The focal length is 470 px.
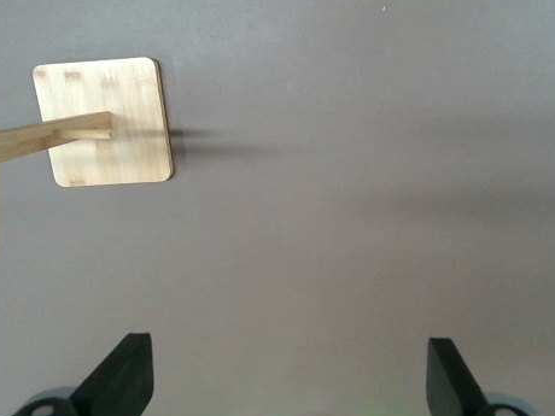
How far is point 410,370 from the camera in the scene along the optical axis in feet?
2.261

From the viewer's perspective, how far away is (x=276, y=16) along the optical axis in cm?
56.8

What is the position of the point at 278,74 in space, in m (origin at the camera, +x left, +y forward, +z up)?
(-0.001, 0.589, 0.170)

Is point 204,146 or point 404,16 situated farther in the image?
point 204,146

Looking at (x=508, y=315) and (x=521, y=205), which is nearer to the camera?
(x=521, y=205)

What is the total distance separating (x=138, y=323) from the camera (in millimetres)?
719

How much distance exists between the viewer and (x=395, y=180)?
24.01 inches

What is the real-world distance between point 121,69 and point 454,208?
18.42 inches

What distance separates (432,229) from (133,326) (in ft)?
1.504

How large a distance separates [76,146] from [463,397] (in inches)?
24.45

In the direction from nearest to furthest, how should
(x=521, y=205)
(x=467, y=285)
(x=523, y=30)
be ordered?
(x=523, y=30) < (x=521, y=205) < (x=467, y=285)

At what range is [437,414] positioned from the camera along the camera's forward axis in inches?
5.31

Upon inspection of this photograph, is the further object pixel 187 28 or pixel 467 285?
pixel 467 285

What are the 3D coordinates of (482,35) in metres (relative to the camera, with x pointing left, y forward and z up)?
(-0.251, 0.544, 0.212)

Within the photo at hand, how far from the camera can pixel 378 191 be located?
0.616m

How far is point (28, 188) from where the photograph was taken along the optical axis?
676mm

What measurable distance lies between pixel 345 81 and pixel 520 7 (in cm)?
22.9

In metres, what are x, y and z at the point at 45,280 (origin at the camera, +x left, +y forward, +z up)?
(0.336, 0.715, -0.104)

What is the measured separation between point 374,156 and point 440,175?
9.2 centimetres

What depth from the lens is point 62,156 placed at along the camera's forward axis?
643 mm

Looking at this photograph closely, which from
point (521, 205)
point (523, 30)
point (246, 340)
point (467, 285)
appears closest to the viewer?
point (523, 30)

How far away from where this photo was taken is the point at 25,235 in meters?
0.698

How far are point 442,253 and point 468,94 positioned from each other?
0.217 meters
